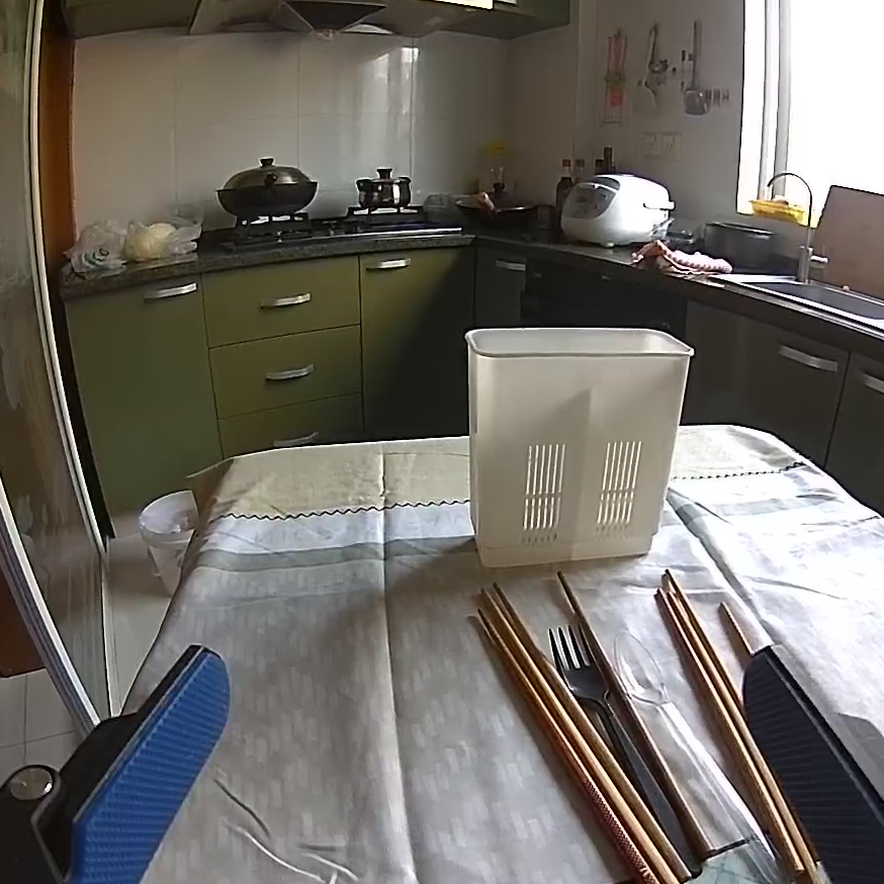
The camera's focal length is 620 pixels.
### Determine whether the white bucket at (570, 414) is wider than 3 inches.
Yes

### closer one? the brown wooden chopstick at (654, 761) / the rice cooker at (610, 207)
The brown wooden chopstick is closer.

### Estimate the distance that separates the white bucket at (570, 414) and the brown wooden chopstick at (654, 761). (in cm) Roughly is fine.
My estimate is 21 centimetres.

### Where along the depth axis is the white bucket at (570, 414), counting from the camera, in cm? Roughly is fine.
I'd estimate 39 centimetres.

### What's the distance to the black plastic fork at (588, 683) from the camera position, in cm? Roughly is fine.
Roughly 34 centimetres.

